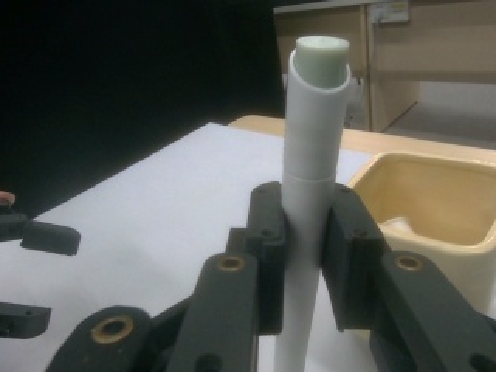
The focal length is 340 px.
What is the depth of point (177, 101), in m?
1.147
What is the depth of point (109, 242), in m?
0.391
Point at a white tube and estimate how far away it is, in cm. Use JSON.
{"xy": [318, 68], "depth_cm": 6.7}
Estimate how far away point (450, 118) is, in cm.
203.9
